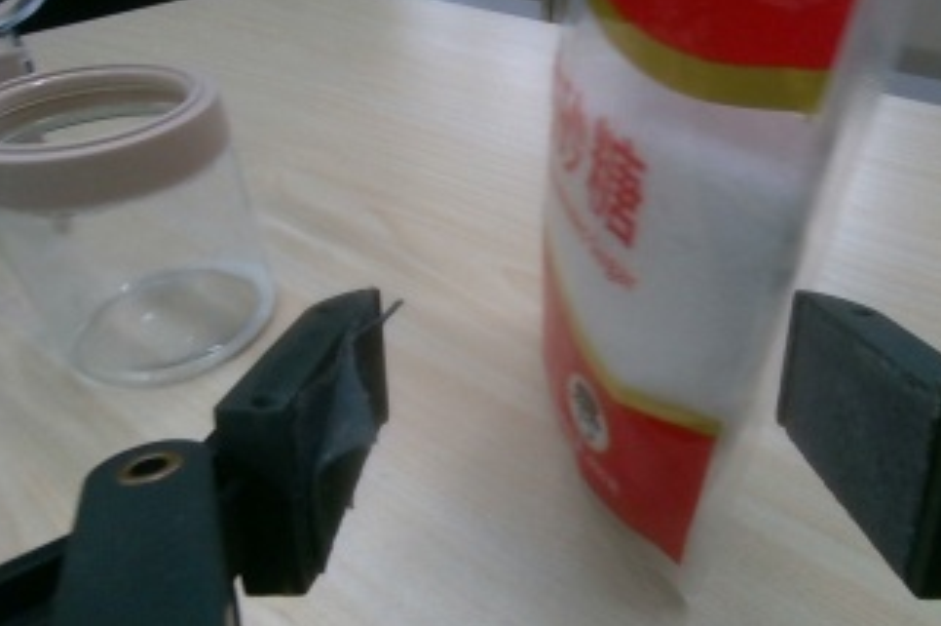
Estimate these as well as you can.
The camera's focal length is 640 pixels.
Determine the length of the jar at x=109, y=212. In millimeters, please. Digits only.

113

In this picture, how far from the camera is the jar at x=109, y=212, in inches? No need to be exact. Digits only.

7

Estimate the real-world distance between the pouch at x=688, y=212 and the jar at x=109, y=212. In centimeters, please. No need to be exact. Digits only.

17

